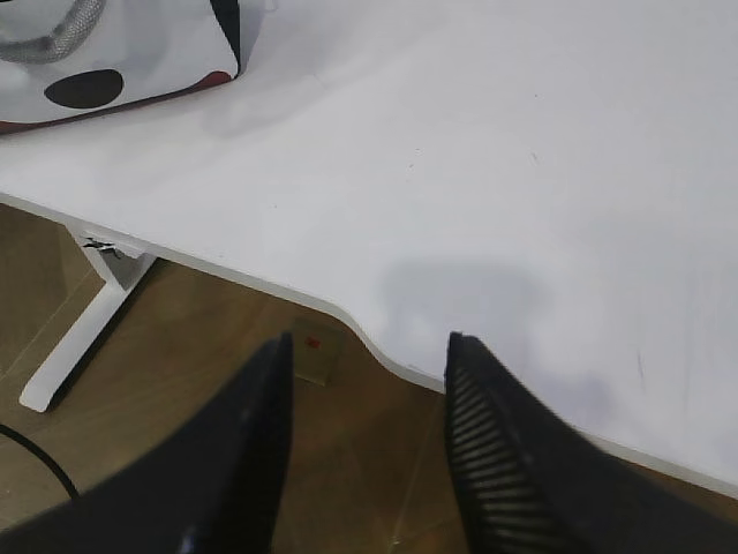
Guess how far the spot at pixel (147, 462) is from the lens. 75 mm.
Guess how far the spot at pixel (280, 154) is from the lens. 431 mm.
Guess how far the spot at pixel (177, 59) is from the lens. 437 mm.
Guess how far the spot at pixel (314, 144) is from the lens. 437 mm.
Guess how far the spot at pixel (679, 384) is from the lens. 325 mm.
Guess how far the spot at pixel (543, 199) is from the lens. 405 mm.
